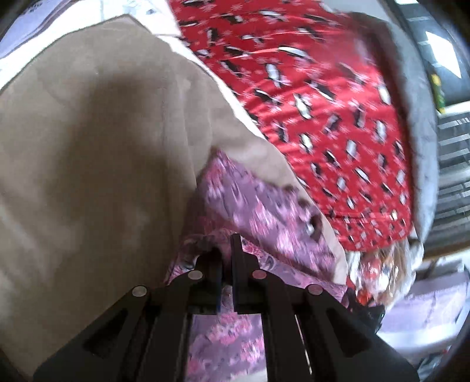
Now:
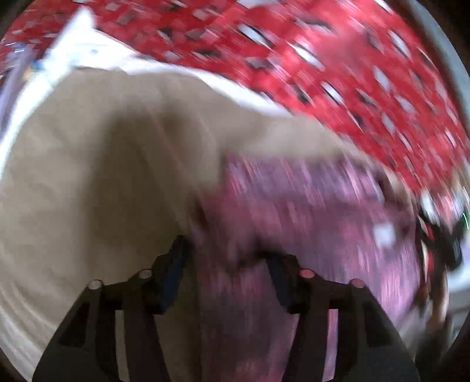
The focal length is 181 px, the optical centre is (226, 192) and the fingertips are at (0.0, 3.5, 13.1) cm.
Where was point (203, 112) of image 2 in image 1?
[211, 110]
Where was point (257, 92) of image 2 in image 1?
[250, 115]
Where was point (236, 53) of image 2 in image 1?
[252, 79]
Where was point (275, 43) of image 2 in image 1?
[285, 88]
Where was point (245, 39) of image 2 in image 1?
[265, 74]
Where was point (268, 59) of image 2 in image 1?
[273, 97]
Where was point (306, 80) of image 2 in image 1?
[291, 125]
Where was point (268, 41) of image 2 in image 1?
[281, 85]
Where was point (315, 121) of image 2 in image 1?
[284, 158]
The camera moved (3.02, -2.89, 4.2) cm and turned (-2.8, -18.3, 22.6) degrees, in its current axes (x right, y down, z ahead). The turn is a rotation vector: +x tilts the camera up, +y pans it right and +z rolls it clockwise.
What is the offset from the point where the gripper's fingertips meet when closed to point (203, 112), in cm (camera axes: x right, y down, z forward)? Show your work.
Match in image 1: (211, 110)
Lens distortion: small
Corrected for the turn = (211, 110) rotated by (2.8, 18.3, -22.6) degrees = (235, 101)
Disparity in x = 235 - 203 = 32 px
Pixels from centre = 235 - 226 = 9 px
Depth = (focal length * move right - pixels from centre * move ahead) / disparity = (181 * 3.02 - 9 * 4.2) / 32 = (546.62 - 37.8) / 32 = 508.82 / 32 = 15.9 cm
Right of the camera ≈ -2.2 cm
Down from the camera ≈ -7.6 cm
Offset = (right, down, depth) - fingertips = (-2.2, -7.6, 15.9) - (0.0, 3.5, 13.1) = (-2.2, -11.1, 2.8) cm
Between the fingers? no
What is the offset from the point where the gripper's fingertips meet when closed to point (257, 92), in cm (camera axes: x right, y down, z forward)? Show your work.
Match in image 1: (250, 115)
Lens distortion: too large to triangulate
Depth by eye ≈ 26.9 cm
Right of the camera ≈ 5.2 cm
Down from the camera ≈ -17.0 cm
Offset = (right, down, depth) - fingertips = (5.2, -17.0, 26.9) - (0.0, 3.5, 13.1) = (5.2, -20.5, 13.8) cm
Between the fingers? no
